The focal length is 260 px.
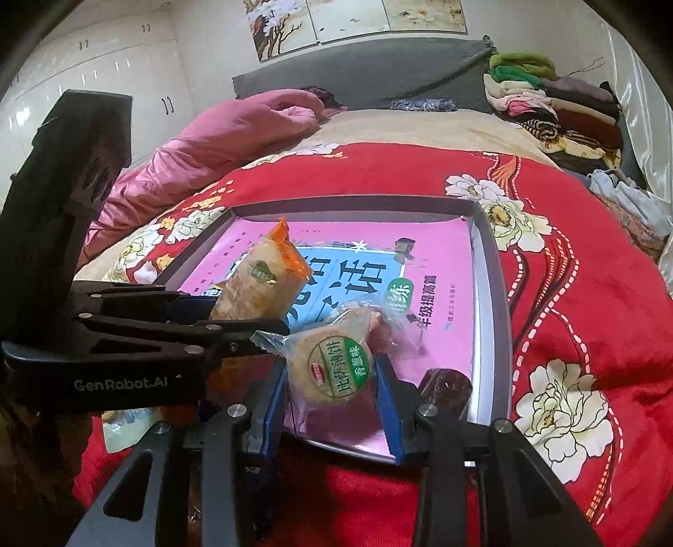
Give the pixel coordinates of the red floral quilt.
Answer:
(589, 294)

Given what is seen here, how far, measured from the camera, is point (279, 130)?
0.740 meters

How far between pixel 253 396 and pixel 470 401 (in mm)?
111

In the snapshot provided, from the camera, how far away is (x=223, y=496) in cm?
4.2

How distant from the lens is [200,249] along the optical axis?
0.921 ft

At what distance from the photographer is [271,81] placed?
1595mm

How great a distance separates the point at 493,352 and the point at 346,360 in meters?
0.089

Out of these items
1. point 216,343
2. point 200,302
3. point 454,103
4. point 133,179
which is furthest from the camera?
point 454,103

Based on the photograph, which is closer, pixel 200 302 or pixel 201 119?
pixel 200 302

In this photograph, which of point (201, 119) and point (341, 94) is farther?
point (341, 94)

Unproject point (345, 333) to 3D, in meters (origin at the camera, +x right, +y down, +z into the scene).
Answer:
(0.005, 0.016, 0.106)

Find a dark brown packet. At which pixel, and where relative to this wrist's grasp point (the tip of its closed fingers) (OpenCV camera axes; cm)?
(445,385), offset (5.0, 0.5, -2.3)

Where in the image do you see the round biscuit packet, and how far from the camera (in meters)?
(336, 370), 0.101 meters

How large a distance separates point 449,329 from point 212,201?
456 mm

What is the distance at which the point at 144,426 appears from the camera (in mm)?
142

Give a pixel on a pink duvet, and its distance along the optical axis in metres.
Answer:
(236, 126), 0.617 metres

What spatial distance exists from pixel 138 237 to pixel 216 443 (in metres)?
0.471

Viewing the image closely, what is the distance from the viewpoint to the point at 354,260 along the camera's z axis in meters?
0.225

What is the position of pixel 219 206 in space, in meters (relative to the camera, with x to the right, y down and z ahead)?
(-0.199, -0.154, 0.402)

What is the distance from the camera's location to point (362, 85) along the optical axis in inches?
56.33

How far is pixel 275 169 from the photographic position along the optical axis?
480mm
